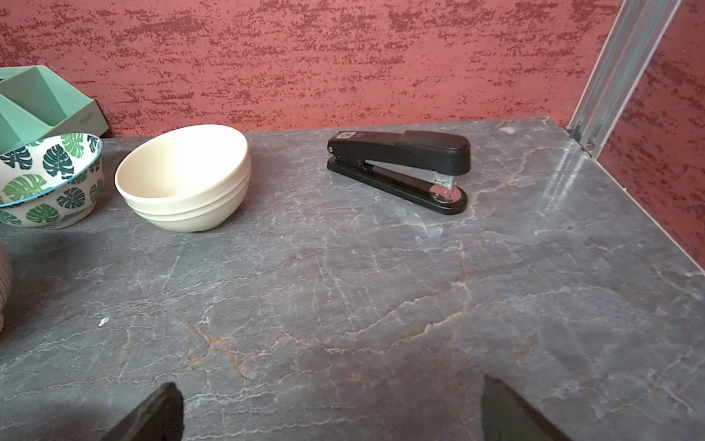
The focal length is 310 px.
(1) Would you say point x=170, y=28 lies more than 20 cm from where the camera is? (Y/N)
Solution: Y
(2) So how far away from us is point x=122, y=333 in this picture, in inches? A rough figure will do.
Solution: Point x=122, y=333 sits about 8 in away.
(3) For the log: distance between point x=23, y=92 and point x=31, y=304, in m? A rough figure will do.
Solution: 0.32 m or so.
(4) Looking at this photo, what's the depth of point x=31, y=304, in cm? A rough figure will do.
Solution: Roughly 23 cm from the viewpoint.
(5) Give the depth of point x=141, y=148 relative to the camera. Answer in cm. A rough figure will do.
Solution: It's about 28 cm away.
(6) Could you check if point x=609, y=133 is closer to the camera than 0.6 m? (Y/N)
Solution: Y
